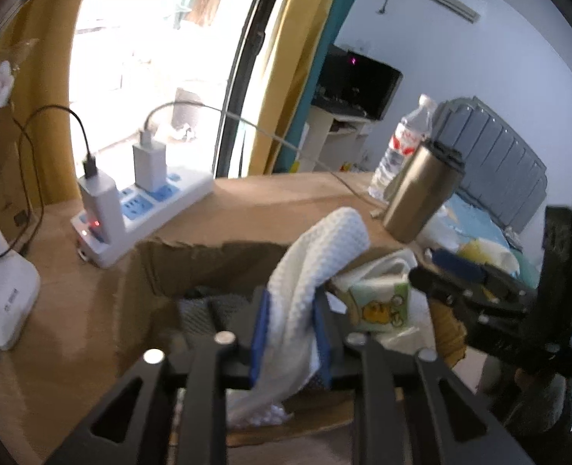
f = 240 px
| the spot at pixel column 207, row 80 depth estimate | 120.0 cm |
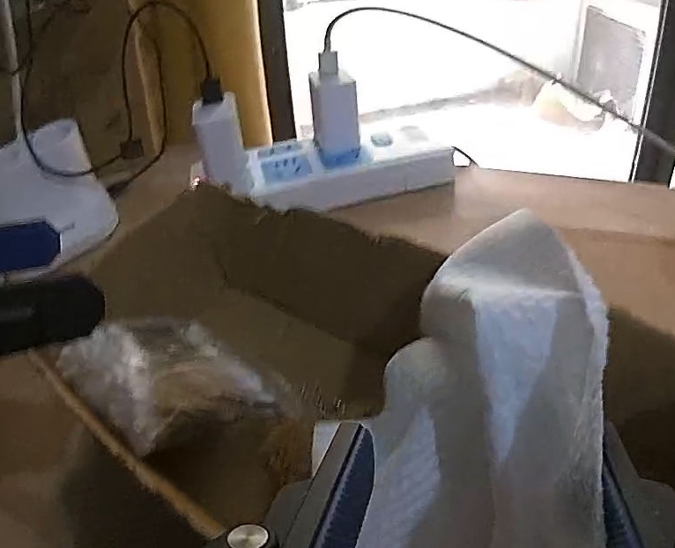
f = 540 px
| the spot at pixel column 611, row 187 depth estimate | 36.1 cm |
